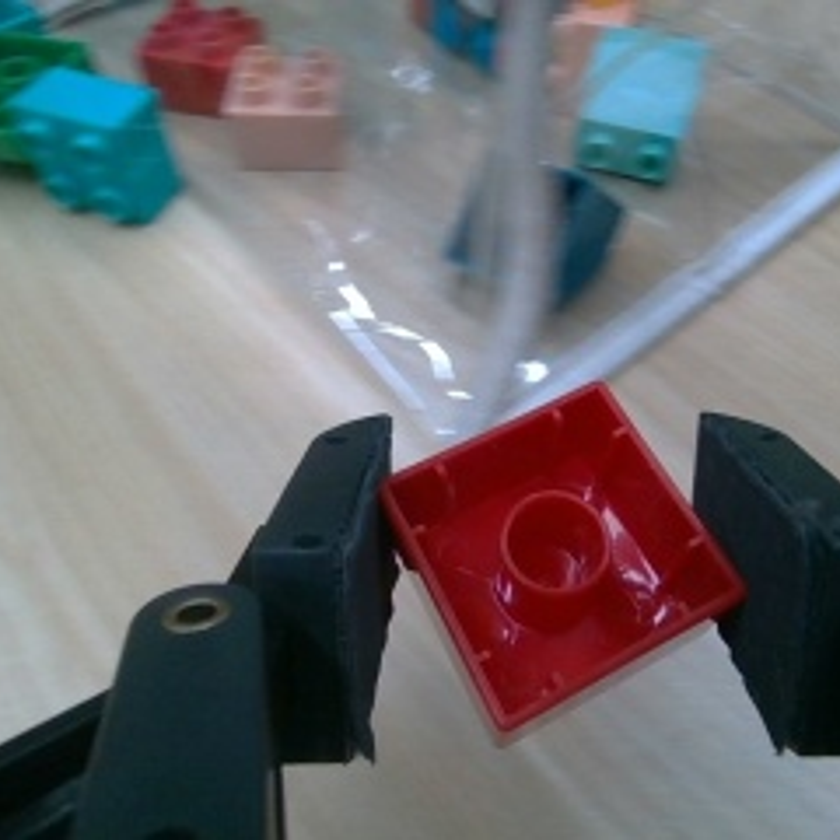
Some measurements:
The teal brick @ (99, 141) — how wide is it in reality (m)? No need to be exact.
0.03 meters
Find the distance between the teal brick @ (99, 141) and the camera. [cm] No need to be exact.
19 centimeters
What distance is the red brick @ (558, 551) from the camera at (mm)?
95 millimeters
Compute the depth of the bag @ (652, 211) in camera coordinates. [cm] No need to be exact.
23 centimeters
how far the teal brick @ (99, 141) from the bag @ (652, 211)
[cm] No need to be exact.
16 centimeters
